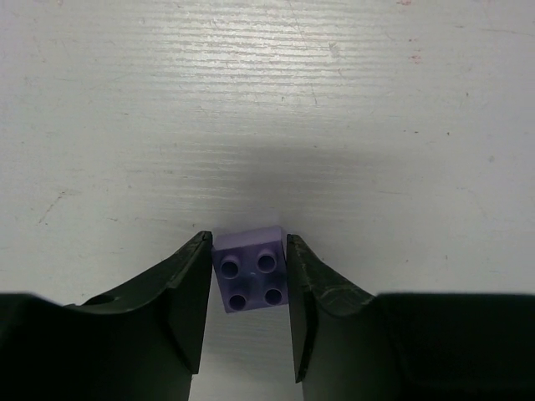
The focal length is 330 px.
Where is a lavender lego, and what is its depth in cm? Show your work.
Pixel: (251, 271)
Endpoints: (246, 231), (258, 308)
Size in pixels = sqrt((258 - 246)^2 + (308 - 231)^2) = 78 px
True size: about 3.5 cm
Distance from the camera = focal length * true size / size in pixels = 330 * 3.5 / 78 = 14.8 cm
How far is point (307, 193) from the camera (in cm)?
15.3
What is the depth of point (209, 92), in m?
0.144
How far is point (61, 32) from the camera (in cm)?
13.9
